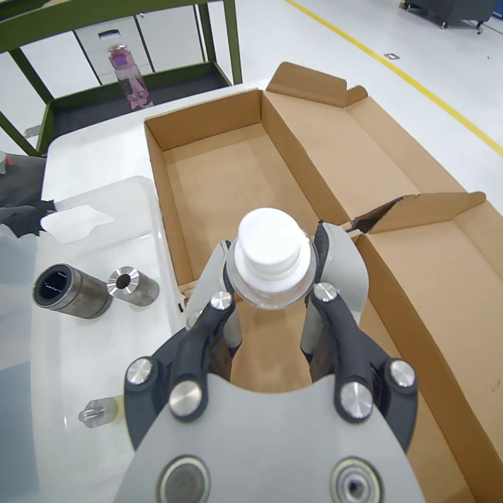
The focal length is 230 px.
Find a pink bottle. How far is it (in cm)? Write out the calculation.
Position in the image: (128, 77)
Edge pixels: (118, 81), (140, 72)
Span in the image = √((140 - 118)² + (81 - 72)²) = 24 px
Physical span ≈ 7.5 cm
Depth = focal length × physical span / span in the image = 230 × 7.5 / 24 = 71.9 cm
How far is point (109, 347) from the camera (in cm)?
27.5
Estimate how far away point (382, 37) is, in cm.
208.7
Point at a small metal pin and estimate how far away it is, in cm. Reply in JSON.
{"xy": [97, 412], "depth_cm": 20.4}
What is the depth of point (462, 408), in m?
0.191
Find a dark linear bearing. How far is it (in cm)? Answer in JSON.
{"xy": [71, 288], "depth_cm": 23.8}
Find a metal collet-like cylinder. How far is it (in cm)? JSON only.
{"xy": [132, 286], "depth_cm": 25.9}
